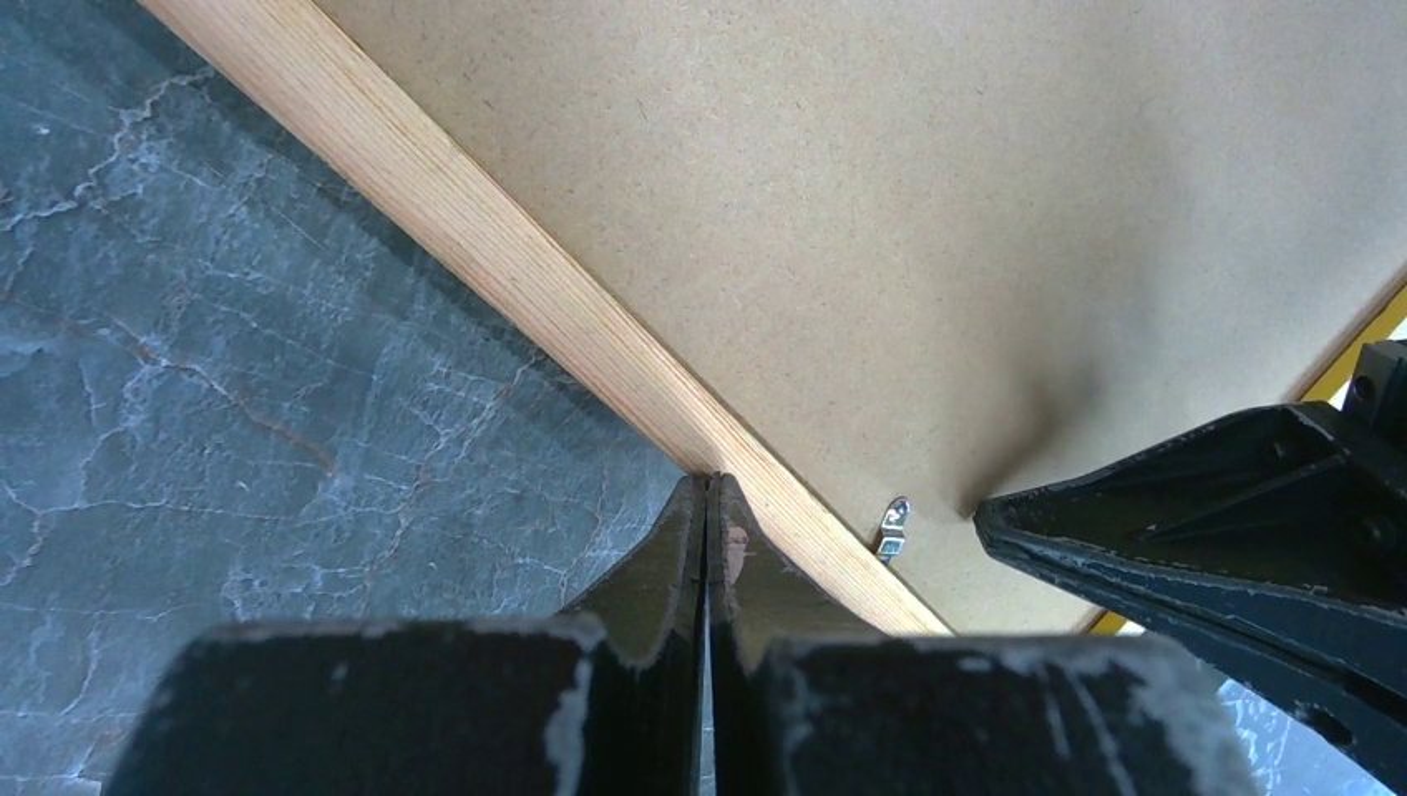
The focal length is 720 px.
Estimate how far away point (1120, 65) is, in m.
0.168
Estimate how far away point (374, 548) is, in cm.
14.4
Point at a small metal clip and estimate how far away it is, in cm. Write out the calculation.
Pixel: (896, 514)
Edge pixels: (884, 560), (901, 498)
Size in pixels = √((901 - 884)² + (560 - 498)²) = 64 px
Real size ≈ 1.8 cm
Depth = focal length · real size / size in pixels = 720 · 1.8 / 64 = 20.2 cm
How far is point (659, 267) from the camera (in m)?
0.136
